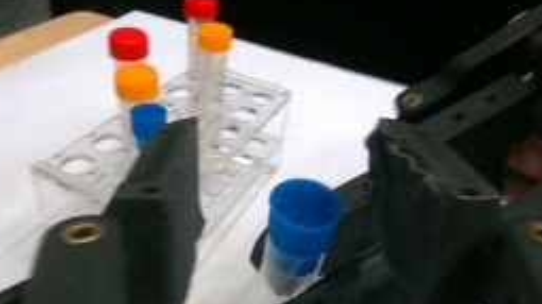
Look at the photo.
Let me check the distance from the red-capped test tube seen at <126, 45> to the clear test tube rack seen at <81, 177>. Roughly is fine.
Approx. 3 inches.
